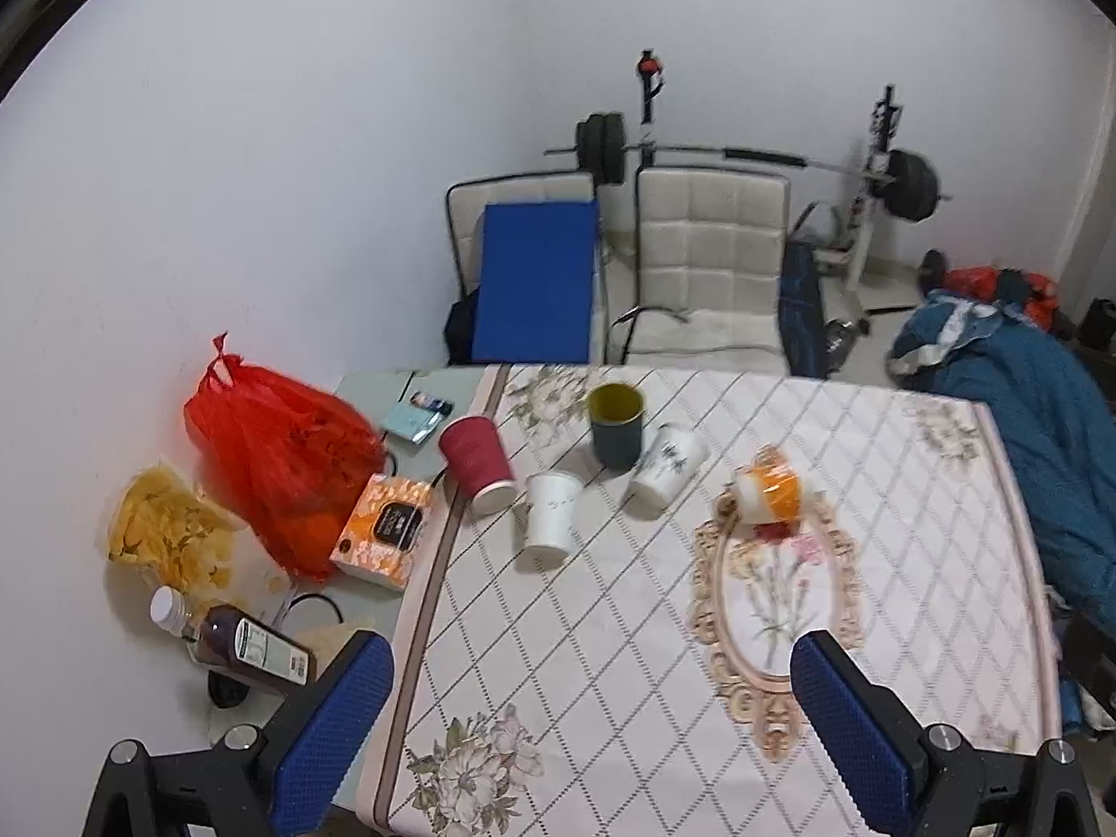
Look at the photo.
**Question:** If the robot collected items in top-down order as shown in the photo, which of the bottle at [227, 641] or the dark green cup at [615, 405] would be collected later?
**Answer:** the bottle

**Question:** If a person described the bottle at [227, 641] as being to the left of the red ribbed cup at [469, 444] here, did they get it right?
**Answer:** yes

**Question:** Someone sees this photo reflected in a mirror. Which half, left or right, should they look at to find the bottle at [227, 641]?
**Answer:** right

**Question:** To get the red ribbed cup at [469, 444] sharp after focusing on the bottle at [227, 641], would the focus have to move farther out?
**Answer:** yes

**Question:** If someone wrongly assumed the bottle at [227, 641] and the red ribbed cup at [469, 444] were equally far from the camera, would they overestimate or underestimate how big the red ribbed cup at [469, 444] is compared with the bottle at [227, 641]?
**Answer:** underestimate

